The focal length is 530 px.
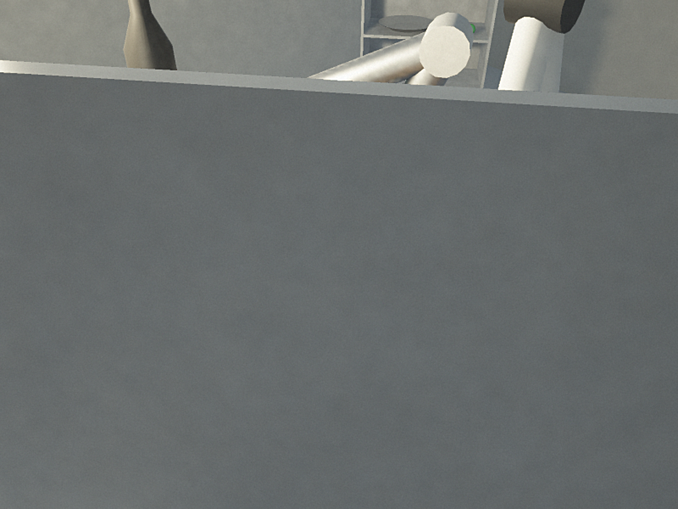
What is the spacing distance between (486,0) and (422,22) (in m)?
0.29

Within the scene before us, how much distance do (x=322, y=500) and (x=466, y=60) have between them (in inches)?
32.23

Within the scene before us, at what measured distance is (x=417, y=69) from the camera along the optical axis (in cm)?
106.5

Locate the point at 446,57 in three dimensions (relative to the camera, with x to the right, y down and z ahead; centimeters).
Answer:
(20.6, -37.8, 102.0)

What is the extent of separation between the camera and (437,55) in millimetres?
1023

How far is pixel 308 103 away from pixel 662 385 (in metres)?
0.32

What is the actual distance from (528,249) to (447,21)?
81.5cm

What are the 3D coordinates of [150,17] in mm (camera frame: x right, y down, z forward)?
(-289, -363, 815)

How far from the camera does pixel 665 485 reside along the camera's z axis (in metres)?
0.45

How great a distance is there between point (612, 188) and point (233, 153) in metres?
0.22

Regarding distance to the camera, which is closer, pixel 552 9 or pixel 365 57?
pixel 552 9

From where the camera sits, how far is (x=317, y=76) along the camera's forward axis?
1134mm

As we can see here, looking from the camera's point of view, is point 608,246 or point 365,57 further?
point 365,57

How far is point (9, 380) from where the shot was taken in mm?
515

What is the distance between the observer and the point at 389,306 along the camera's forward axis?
1.246 feet

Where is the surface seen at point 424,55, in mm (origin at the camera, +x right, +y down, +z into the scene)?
(165, -385, 1029)

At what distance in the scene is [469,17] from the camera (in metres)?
2.35

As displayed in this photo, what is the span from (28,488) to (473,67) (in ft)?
7.81

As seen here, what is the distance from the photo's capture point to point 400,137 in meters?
0.30

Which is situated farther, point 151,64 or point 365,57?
point 365,57

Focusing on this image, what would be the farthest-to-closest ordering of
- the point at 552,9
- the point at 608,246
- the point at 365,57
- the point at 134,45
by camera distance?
the point at 365,57 > the point at 134,45 > the point at 552,9 > the point at 608,246

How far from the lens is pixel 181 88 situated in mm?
304

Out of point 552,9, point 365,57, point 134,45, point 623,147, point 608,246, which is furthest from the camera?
point 365,57
